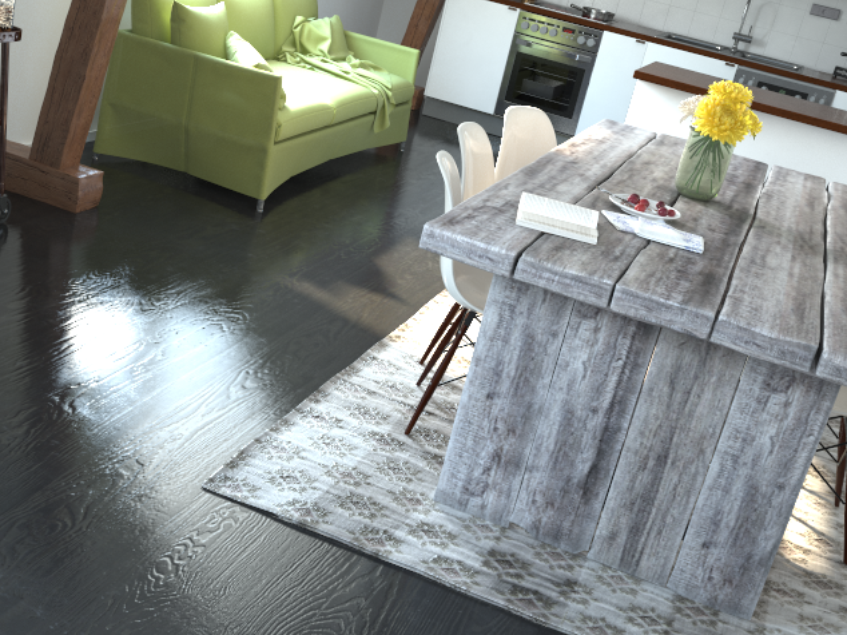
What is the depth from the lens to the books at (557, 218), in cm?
301.1
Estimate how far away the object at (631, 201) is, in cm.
333.9
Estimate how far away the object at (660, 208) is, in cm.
333.5
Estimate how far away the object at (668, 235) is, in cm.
313.0
